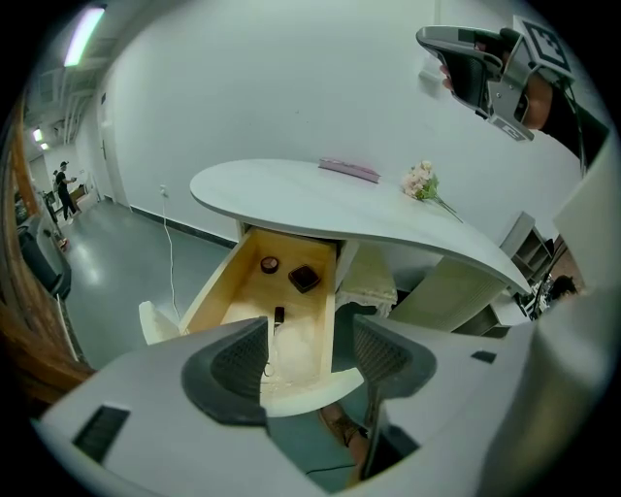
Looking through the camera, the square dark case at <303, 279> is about 366 millimetres away.
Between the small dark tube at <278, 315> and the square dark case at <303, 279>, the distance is 111 millimetres.
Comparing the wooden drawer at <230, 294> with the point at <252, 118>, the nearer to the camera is the wooden drawer at <230, 294>.
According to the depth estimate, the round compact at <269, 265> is 384 millimetres from the camera.
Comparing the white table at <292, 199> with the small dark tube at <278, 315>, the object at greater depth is the small dark tube.
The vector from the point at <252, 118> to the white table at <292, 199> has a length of 719 millimetres.
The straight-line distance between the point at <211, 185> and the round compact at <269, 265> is 238 millimetres.
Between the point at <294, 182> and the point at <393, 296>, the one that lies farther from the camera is the point at <393, 296>.
